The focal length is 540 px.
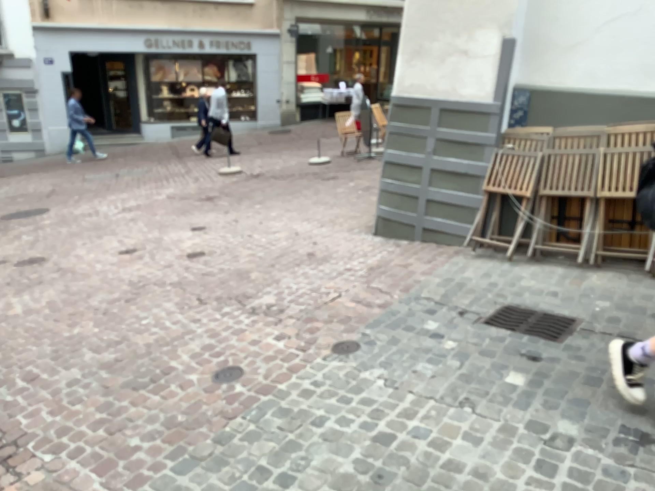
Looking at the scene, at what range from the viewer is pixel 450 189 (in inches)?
191

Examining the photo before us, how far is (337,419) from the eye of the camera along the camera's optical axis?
2512mm

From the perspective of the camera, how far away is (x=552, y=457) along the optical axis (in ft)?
6.98

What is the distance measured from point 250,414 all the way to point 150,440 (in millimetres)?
470

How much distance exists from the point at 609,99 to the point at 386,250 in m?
2.13

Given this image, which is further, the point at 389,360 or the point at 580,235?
the point at 580,235

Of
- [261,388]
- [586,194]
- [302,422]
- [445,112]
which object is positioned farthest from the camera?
[445,112]

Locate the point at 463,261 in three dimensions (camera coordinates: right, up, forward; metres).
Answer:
(1.17, -0.12, 4.47)

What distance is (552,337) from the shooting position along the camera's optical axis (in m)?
3.09

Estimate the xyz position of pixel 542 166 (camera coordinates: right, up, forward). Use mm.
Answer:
(1743, 630, 4273)

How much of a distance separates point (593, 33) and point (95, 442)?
168 inches

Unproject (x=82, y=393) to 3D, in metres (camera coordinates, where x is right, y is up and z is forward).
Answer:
(-1.32, -0.82, 2.98)

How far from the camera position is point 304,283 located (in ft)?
14.1

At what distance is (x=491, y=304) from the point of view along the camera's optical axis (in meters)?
3.62

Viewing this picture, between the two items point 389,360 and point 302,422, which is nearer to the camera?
point 302,422

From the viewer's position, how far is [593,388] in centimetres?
255

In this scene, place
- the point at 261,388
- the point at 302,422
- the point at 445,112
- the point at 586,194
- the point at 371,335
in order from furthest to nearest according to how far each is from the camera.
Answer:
the point at 445,112 → the point at 586,194 → the point at 371,335 → the point at 261,388 → the point at 302,422

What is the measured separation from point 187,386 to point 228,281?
166 centimetres

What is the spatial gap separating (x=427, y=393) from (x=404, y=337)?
0.63 metres

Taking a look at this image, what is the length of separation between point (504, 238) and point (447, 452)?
2.67 metres

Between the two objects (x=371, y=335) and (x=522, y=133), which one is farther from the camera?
(x=522, y=133)

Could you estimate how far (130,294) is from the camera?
14.7 feet

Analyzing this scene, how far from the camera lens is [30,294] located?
15.5 ft
